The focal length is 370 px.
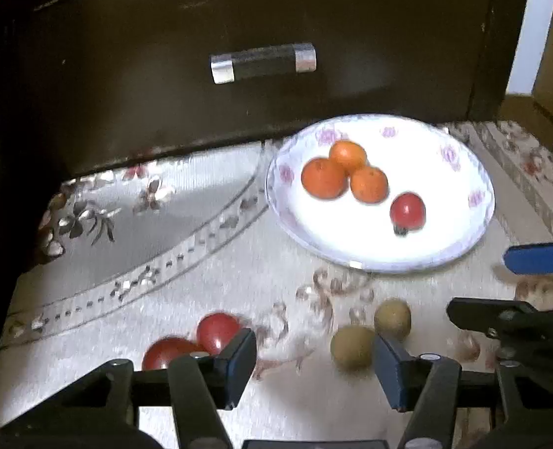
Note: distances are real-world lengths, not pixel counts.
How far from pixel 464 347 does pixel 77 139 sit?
1.259 feet

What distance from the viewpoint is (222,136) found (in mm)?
357

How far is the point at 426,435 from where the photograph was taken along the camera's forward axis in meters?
0.058

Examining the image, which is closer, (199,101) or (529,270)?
(529,270)

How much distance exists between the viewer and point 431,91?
13.39 inches

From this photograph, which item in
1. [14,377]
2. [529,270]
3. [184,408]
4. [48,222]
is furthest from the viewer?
[48,222]

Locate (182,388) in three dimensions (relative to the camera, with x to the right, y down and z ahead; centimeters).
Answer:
(-2.4, 3.9, 8.1)

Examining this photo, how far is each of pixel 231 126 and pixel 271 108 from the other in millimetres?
43

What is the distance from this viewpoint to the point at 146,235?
11.75 inches

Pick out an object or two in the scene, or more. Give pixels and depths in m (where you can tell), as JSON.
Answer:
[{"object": "metal handle", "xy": [263, 61], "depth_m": 0.289}, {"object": "white floral plate", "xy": [435, 251]}]

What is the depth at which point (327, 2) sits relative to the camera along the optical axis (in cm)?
27.0

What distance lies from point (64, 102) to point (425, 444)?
37.2 cm

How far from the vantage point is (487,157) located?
0.327 metres

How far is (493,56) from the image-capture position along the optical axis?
1.009 feet

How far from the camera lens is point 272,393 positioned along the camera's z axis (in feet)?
0.656

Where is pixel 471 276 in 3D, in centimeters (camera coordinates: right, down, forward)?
(14.1, 3.7, 23.8)

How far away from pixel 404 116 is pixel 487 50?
118 mm

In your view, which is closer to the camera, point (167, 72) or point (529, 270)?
point (529, 270)
